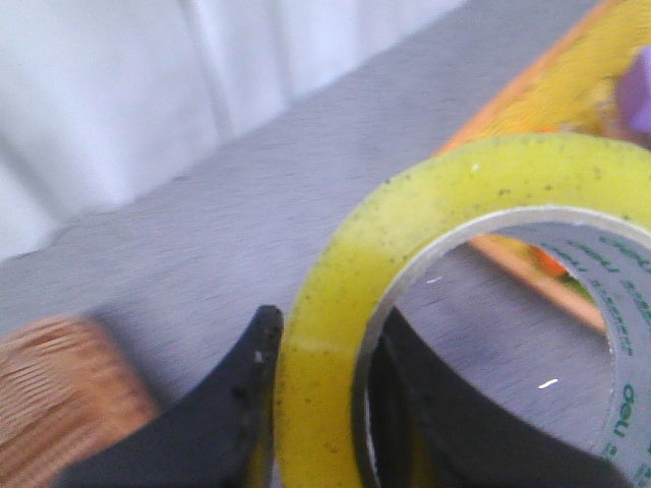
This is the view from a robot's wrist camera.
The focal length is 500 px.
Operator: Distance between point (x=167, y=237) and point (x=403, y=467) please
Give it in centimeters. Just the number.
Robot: 39.1
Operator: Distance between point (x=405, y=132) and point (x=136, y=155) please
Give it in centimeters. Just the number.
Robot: 24.0
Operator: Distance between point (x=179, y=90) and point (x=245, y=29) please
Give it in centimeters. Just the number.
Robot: 6.9
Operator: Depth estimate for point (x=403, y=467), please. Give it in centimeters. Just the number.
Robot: 5.4
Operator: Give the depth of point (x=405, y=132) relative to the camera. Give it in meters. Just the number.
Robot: 0.476
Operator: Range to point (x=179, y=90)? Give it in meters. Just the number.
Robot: 0.376
